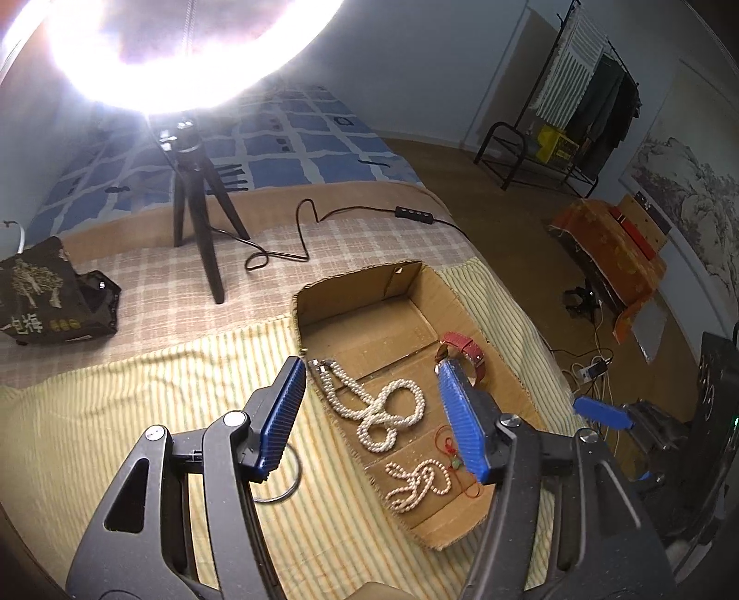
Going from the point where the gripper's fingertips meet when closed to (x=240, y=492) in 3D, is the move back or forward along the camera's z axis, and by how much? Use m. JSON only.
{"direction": "back", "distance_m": 0.083}

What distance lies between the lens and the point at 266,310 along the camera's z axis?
312 mm

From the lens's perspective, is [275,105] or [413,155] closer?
[275,105]

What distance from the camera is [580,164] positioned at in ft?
5.84

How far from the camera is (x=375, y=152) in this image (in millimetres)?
696

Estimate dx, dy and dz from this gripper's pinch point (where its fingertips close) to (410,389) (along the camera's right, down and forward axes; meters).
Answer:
(0.044, 0.070, 0.157)

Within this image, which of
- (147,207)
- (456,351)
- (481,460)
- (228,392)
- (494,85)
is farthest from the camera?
(494,85)

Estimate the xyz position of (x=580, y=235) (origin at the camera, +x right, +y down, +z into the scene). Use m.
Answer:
(1.180, -0.312, 1.254)

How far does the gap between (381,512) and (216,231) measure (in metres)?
0.41

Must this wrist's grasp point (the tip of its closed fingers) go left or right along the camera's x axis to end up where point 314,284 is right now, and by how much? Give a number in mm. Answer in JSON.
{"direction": "left", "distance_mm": 52}

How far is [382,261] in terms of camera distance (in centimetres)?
41.0

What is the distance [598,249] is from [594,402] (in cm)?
149.1

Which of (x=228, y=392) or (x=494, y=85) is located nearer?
(x=228, y=392)

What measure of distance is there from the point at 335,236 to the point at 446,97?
1.72 metres

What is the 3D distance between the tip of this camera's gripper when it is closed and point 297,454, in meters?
0.16

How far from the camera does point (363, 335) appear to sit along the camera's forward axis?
1.035 feet

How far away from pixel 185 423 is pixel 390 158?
0.71 metres

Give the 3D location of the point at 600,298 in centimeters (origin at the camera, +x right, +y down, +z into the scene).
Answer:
(125.9, 4.4, 117.9)

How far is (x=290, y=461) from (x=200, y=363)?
0.13 metres

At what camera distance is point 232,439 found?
66mm

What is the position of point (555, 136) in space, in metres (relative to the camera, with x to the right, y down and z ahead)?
(1.327, -1.100, 1.492)

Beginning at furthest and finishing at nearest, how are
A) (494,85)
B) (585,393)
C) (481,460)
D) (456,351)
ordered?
1. (494,85)
2. (585,393)
3. (456,351)
4. (481,460)

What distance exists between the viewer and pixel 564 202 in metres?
1.94

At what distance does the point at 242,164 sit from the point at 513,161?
233.5 centimetres

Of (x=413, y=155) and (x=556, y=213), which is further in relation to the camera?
(x=556, y=213)

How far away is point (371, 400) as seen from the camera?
0.27 meters

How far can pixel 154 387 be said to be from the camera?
21.6cm
